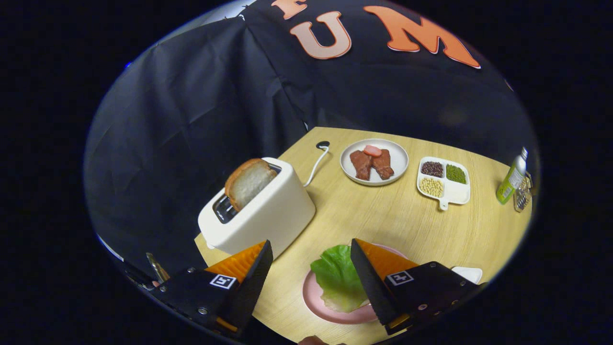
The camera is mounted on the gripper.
Prompt: Checking: how far is the toaster near 261,211 from my camera right now (cm)?
Response: 22.8 cm

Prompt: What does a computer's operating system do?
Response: It manages the computer's hardware and lets other programs run on it.

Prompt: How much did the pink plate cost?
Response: The photo doesn't show what the pink plate cost, so I can't tell.

Prompt: In this picture, how far from the camera is the bread slice near 249,182 (cm)?
Response: 22.4 cm

Prompt: What distance is there between the bread slice near 249,182 and the spot at 330,62 (cm)?
Response: 74.0 cm

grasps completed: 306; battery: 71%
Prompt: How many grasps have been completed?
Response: 306 grasps

Prompt: Need the farther of the spot at 340,83 and the spot at 437,188 from the camera.
Response: the spot at 340,83

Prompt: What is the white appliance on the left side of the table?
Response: A toaster

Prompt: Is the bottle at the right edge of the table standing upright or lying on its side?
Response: Standing upright

